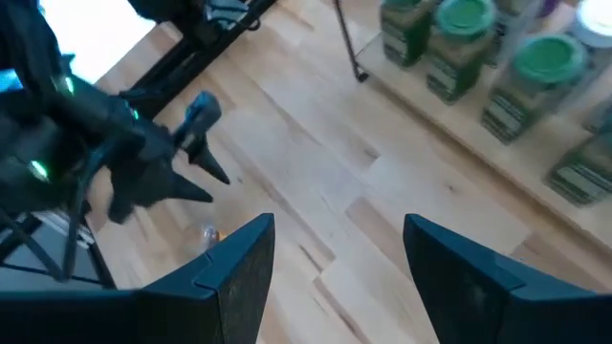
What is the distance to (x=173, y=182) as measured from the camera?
35.8cm

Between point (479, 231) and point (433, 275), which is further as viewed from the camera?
point (479, 231)

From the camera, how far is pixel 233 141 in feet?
1.564

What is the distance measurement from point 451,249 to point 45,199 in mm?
310

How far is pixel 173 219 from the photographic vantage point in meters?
0.463

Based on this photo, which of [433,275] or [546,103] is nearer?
[433,275]

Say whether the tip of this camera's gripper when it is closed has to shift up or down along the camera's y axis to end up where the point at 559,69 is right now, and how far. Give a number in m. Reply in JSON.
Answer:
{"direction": "up", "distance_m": 0.095}

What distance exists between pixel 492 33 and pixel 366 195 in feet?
0.698

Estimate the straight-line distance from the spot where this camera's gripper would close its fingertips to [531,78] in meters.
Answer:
0.220

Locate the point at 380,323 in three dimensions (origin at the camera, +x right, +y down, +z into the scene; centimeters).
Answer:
(7.5, 16.6, 34.0)

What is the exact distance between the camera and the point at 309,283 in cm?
37.6

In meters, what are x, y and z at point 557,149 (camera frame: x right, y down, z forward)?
(0.243, -0.023, 0.303)

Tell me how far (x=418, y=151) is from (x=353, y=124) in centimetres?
9.4

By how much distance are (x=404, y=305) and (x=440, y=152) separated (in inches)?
7.26

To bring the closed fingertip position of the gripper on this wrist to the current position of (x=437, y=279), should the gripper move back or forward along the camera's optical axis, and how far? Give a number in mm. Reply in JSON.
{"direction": "back", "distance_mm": 27}

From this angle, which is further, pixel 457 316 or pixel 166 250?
pixel 166 250

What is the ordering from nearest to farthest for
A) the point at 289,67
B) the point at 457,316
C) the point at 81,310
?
the point at 81,310, the point at 457,316, the point at 289,67

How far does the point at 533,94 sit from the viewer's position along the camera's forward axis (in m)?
0.243

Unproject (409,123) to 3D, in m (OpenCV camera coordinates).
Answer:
(0.128, -0.064, 0.403)

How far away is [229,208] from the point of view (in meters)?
0.442

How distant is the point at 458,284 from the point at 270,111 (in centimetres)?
43.1

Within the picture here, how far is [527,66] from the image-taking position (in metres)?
0.234

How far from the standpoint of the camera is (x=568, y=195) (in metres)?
0.281

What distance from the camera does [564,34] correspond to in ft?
0.757

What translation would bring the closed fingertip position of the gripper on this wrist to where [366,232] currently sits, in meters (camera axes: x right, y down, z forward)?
(0.056, 0.054, 0.266)

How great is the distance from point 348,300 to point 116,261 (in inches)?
14.17

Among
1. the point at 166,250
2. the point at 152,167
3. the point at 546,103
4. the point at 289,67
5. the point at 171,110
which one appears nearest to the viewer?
the point at 546,103
